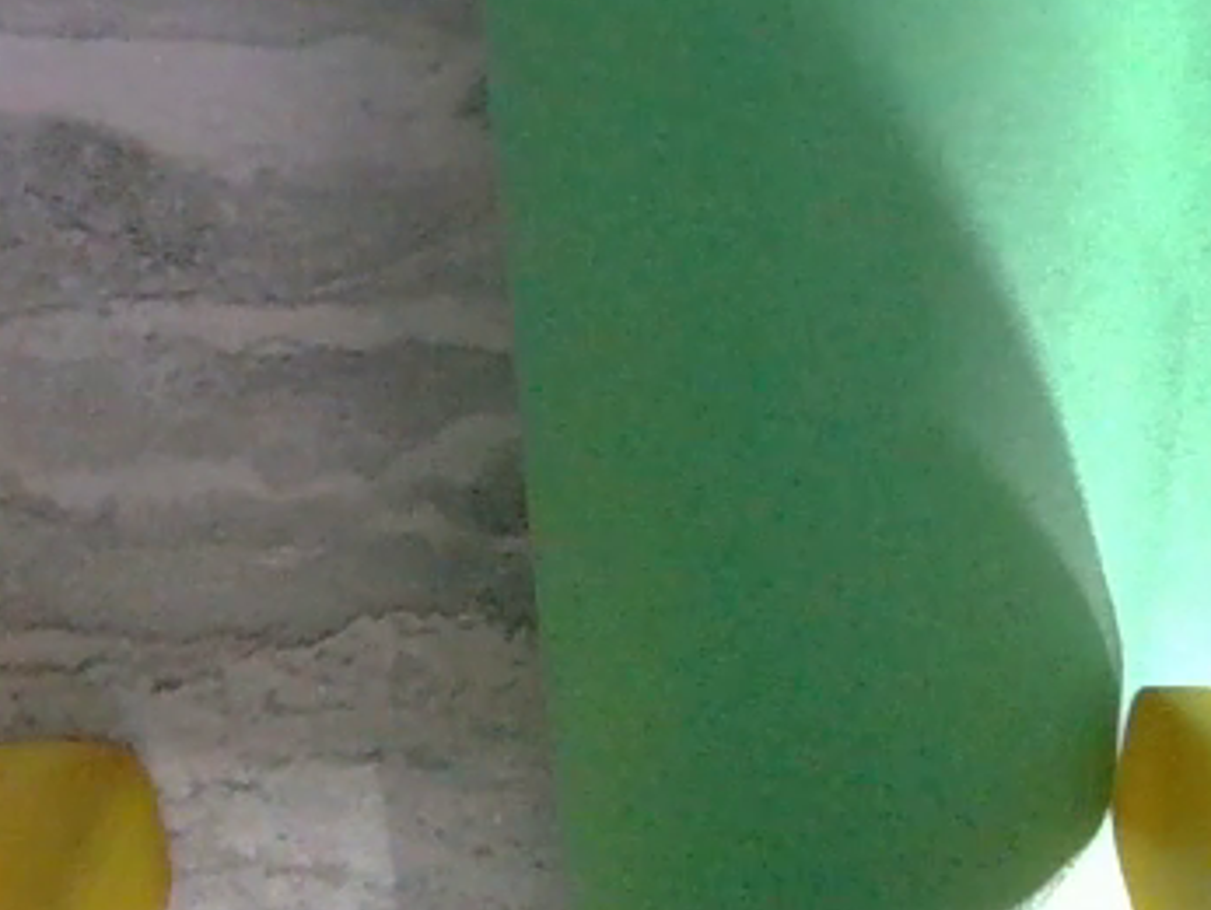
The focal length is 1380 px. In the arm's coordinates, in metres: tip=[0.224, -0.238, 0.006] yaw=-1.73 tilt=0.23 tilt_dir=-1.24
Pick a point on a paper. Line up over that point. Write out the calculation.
Paper: pixel (1023, 43)
Going straight down, the gripper lands at: (607, 770)
Error right in the image ≈ 0.023 m
Error up in the image ≈ 0.049 m
Image right, in the arm's axes = (cos(yaw), sin(yaw)) = (cos(-1.73), sin(-1.73)) = (-0.159, -0.987)
Image up, in the arm's axes = (-sin(yaw), cos(yaw)) = (0.987, -0.159)
Move = error right × image right + error up × image up = 0.023 × (-0.159, -0.987) + 0.049 × (0.987, -0.159) = (0.045, -0.030) m
New position = tip + move = (0.224, -0.238) + (0.045, -0.030) = (0.269, -0.268) m
Length of the move = √(0.045² + (-0.030)²) = 0.054 m
Lined up before the move (within 0.02 m)? 0.054 ≥ 0.02, so no
